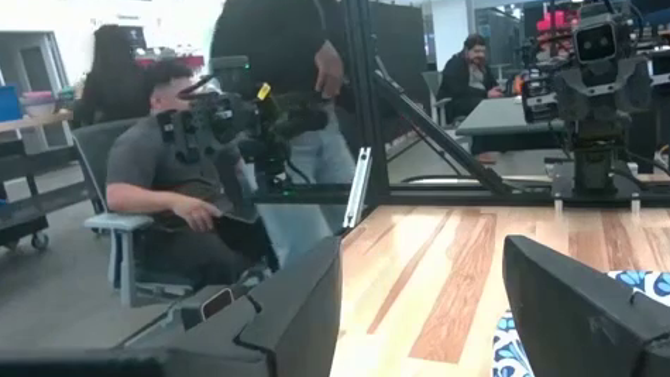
- Camera-to-pixel (529, 322) range?
A) 0.09 metres
B) 0.05 metres
- A
- In the actual world, pixel (52, 229) is how far from pixel (529, 322)?
A) 1.17 metres
B) 2.32 metres
C) 4.62 metres
- C
- Which is closer: pixel (571, 209), pixel (494, 109)?
A) pixel (571, 209)
B) pixel (494, 109)
- A
- Quick one: depth of pixel (380, 249)?
A) 0.65 metres
B) 0.44 metres
C) 0.97 metres
- A
- Along the viewing direction, how far away is pixel (40, 308)?
A) 2.57 metres
B) 1.31 metres
- A
- Camera-wise, pixel (199, 281) or pixel (52, 229), which is closer?
A) pixel (52, 229)
B) pixel (199, 281)
- B
